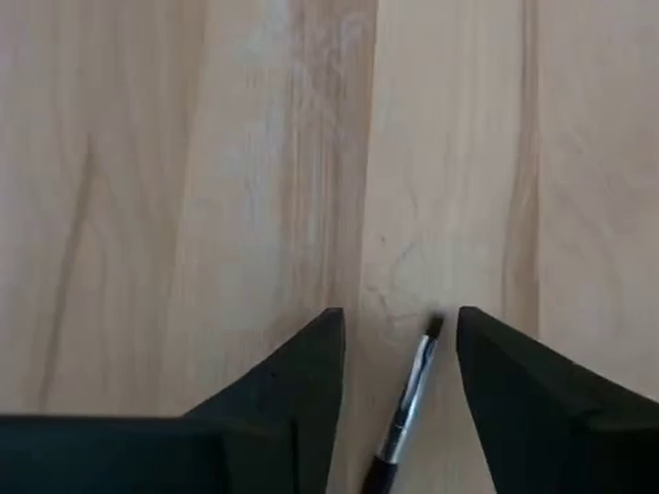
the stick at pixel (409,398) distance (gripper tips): 0.7 in.
